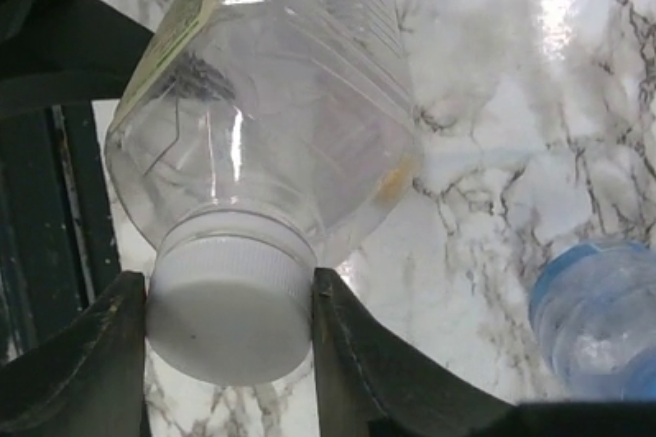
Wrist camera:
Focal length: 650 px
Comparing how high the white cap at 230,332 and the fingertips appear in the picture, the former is lower.
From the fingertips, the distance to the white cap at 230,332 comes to 1.1 centimetres.
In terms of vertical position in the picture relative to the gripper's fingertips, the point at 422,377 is further down.
